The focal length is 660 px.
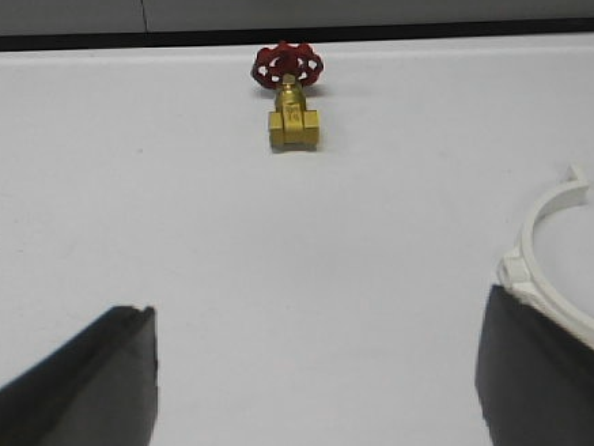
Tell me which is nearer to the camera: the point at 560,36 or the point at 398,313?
the point at 398,313

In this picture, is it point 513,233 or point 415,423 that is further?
point 513,233

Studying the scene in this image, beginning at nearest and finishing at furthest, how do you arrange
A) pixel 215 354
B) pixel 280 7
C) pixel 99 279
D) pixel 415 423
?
pixel 415 423, pixel 215 354, pixel 99 279, pixel 280 7

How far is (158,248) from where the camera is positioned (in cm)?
41.0

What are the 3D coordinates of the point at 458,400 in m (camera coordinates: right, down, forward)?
(0.084, 0.092, 0.350)

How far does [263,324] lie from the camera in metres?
0.378

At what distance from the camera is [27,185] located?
43.9 cm

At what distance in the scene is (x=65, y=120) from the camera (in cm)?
47.8

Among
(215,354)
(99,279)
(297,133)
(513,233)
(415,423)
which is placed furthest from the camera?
(297,133)

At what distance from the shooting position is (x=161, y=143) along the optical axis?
46.5 centimetres

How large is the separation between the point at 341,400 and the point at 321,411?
0.012 metres

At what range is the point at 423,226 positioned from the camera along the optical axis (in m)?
0.424

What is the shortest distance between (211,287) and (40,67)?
0.806 ft

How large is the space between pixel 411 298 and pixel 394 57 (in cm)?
22.7

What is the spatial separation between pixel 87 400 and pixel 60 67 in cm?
47.5

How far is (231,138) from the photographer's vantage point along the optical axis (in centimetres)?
47.0

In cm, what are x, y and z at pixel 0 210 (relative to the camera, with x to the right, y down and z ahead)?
(-18.5, -0.8, 42.5)

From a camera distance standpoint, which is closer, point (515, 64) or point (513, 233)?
point (513, 233)

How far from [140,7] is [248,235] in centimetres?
21.9

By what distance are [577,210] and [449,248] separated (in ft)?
0.309

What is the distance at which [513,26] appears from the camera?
1.824 feet

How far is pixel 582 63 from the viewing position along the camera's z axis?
20.82 inches

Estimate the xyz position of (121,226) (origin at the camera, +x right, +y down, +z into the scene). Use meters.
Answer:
(-0.109, 0.002, 0.420)
